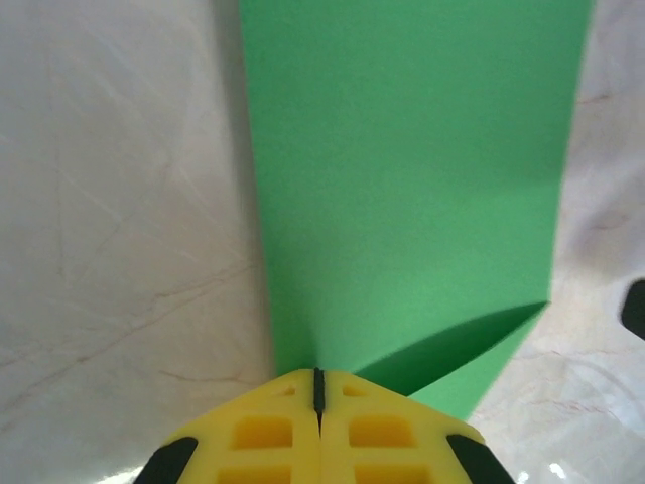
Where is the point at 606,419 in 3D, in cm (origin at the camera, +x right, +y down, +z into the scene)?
(15.3, 9.3, 20.7)

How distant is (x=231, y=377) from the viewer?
0.289ft

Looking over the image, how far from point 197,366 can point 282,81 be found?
0.06 metres

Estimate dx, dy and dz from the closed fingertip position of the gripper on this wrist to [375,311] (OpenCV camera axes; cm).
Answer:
(1.4, -1.8, 0.9)

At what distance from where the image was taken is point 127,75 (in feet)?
0.20

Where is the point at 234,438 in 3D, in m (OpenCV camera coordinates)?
(-0.014, 0.033, 0.067)

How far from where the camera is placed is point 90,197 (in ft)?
0.21

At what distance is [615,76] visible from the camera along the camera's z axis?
116 mm

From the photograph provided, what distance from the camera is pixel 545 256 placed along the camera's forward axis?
13.0 centimetres

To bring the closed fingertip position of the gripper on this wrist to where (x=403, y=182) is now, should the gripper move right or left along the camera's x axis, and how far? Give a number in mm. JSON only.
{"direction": "right", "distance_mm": 20}

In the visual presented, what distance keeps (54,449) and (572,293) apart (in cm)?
16.4

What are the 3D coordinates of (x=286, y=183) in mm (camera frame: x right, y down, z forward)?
(-6, -12, 79)

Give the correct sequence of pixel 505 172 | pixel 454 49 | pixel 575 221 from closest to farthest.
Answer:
pixel 454 49 → pixel 505 172 → pixel 575 221

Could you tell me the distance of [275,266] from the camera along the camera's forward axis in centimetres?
8.4

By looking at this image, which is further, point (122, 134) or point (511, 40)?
point (511, 40)

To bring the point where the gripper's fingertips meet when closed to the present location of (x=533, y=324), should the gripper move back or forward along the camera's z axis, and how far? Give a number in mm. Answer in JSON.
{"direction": "forward", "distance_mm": 48}

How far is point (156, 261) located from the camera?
0.237ft

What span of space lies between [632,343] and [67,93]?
0.791 ft

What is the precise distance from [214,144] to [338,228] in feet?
0.11

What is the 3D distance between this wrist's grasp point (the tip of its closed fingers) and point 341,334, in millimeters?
15

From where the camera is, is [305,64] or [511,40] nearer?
[305,64]

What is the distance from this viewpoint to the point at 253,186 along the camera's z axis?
0.08 metres

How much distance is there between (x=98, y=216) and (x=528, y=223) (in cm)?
11.5

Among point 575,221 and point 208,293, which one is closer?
point 208,293

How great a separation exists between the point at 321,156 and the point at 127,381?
59 millimetres

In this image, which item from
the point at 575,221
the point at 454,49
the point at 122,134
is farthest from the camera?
the point at 575,221

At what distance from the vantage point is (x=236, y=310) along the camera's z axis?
8.3 centimetres
